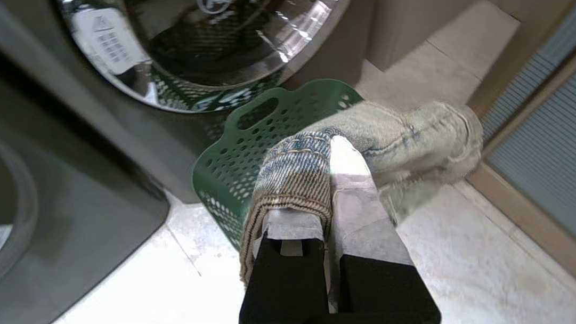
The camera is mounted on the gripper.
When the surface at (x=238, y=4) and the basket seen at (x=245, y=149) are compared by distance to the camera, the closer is the surface at (x=238, y=4).
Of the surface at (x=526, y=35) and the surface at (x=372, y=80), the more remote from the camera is the surface at (x=372, y=80).
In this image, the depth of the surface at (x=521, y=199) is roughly 820 mm.
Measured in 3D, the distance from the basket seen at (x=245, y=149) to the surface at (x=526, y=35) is 559 mm.
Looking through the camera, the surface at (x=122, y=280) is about 920 mm away.
